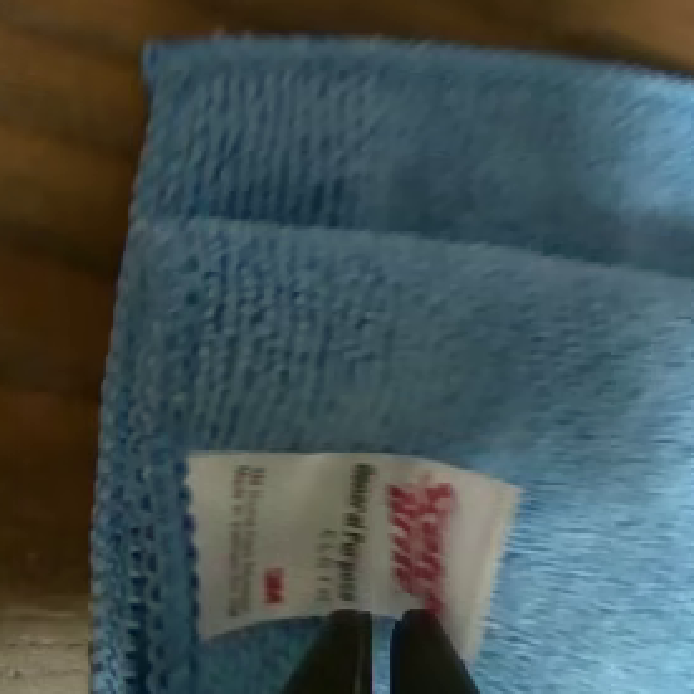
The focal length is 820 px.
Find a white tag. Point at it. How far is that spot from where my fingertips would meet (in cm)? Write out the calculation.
Where the fingertips would meet: pixel (368, 653), depth: about 9.5 cm
White tag: pixel (333, 529), depth: about 9.5 cm
Ahead = object depth - fingertip depth = 9.5 - 9.5 = 0.0 cm
Right of the fingertips: about -0.4 cm
Down from the fingertips: about -1.4 cm
Straight-line distance = sqrt(ahead^2 + right^2 + down^2) = sqrt(0.0^2 + (-0.4)^2 + (-1.4)^2) = 1.5 cm
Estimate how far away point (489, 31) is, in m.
0.11
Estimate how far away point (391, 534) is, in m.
0.10
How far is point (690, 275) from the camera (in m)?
0.12
